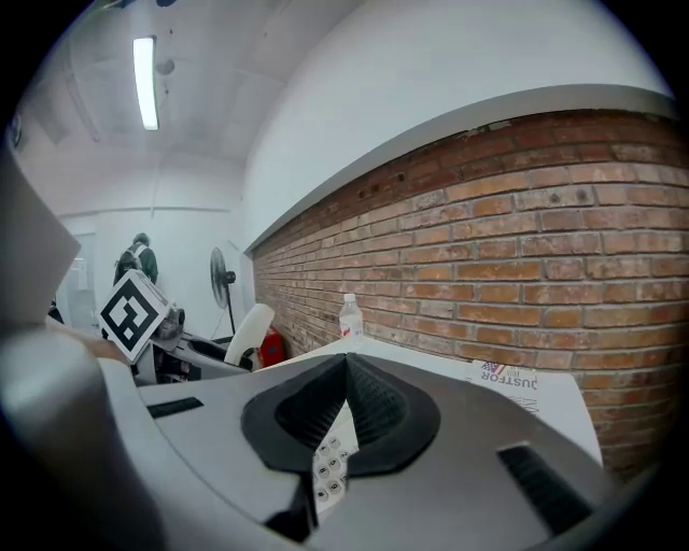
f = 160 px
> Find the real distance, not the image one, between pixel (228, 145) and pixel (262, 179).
162.4 cm
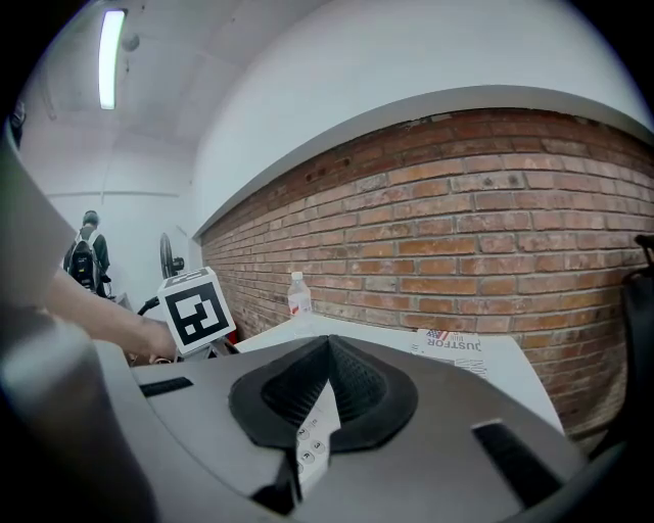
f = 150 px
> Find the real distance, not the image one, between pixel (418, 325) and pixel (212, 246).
208.1 cm
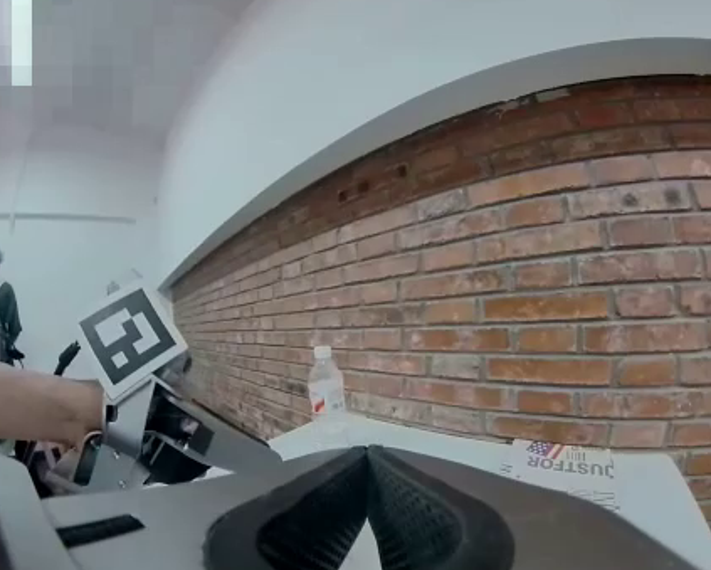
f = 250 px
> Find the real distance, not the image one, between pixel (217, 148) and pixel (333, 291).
95.4 cm
